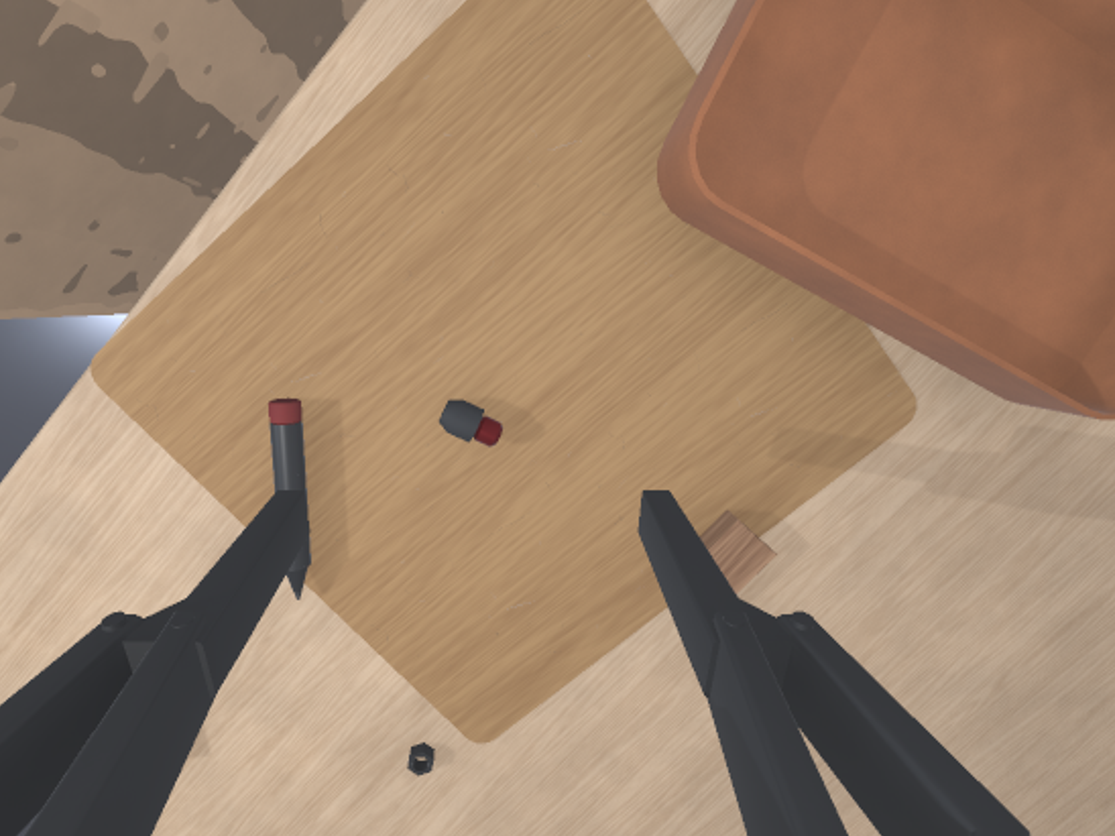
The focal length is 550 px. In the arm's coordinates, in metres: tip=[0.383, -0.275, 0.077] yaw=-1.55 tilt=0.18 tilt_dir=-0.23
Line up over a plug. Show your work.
Plug: pixel (471, 424)
Going straight down, the gripper lands at: (475, 429)
Offset right in the image ≈ -0.003 m
Offset up in the image ≈ 0.003 m
Image right, in the arm's axes = (cos(yaw), sin(yaw)) = (cos(-1.55), sin(-1.55)) = (0.021, -1.000)
Image up, in the arm's axes = (-sin(yaw), cos(yaw)) = (1.000, 0.021)
Move = offset right × image right + offset up × image up = -0.003 × (0.021, -1.000) + 0.003 × (1.000, 0.021) = (0.003, 0.003) m
Goal = tip + move = (0.383, -0.275) + (0.003, 0.003) = (0.386, -0.272) m
Length of the move = √(0.003² + 0.003²) = 0.004 m
Lined up to begin with (within 0.02 m)? 0.004 < 0.02, so yes
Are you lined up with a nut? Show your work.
Nut: pixel (426, 755)
Going straight down, the gripper lands at: (475, 429)
Offset right in the image ≈ -0.035 m
Offset up in the image ≈ -0.219 m
Image right, in the arm's axes = (cos(yaw), sin(yaw)) = (cos(-1.55), sin(-1.55)) = (0.021, -1.000)
Image up, in the arm's axes = (-sin(yaw), cos(yaw)) = (1.000, 0.021)
Move = offset right × image right + offset up × image up = -0.035 × (0.021, -1.000) + (-0.219) × (1.000, 0.021) = (-0.220, 0.030) m
Goal = tip + move = (0.383, -0.275) + (-0.220, 0.030) = (0.163, -0.245) m
Length of the move = √((-0.220)² + 0.030²) = 0.222 m
Lined up (within 0.02 m)? 0.222 ≥ 0.02, so no
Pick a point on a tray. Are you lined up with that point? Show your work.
Tray: pixel (945, 149)
Going straight down, the gripper lands at: (475, 429)
Offset right in the image ≈ 0.253 m
Offset up in the image ≈ 0.148 m
Image right, in the arm's axes = (cos(yaw), sin(yaw)) = (cos(-1.55), sin(-1.55)) = (0.021, -1.000)
Image up, in the arm's axes = (-sin(yaw), cos(yaw)) = (1.000, 0.021)
Move = offset right × image right + offset up × image up = 0.253 × (0.021, -1.000) + 0.148 × (1.000, 0.021) = (0.153, -0.250) m
Goal = tip + move = (0.383, -0.275) + (0.153, -0.250) = (0.536, -0.525) m
Length of the move = √(0.153² + (-0.250)²) = 0.293 m
Lined up (within 0.02 m)? 0.293 ≥ 0.02, so no
